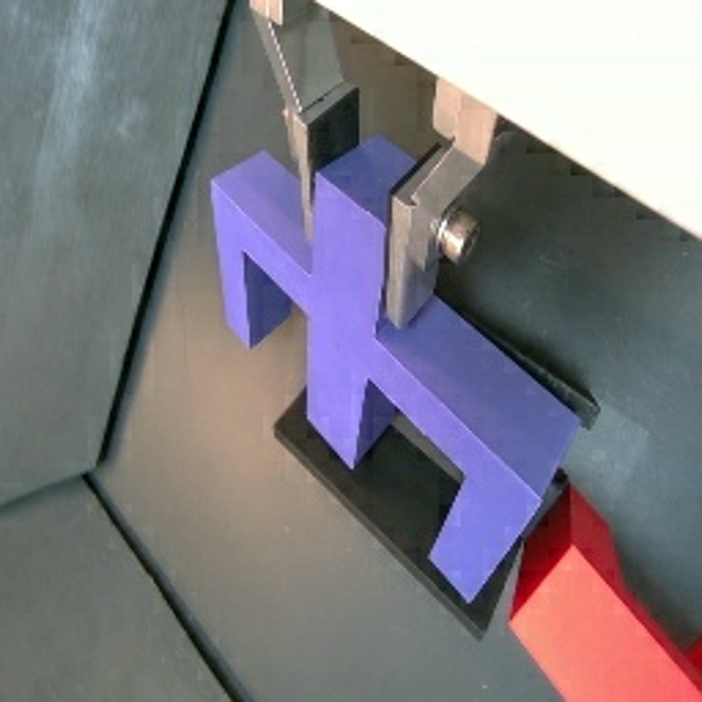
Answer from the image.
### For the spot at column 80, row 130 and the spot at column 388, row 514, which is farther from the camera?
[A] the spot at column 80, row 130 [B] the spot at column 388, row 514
A

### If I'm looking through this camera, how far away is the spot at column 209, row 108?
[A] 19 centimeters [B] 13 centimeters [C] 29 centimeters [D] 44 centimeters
C

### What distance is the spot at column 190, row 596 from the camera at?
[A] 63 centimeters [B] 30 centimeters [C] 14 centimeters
B

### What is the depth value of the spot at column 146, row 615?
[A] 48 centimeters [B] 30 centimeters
B

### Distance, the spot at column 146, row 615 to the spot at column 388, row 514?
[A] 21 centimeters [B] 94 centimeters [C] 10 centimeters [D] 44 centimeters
A

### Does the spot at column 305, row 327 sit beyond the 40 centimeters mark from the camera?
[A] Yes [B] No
B

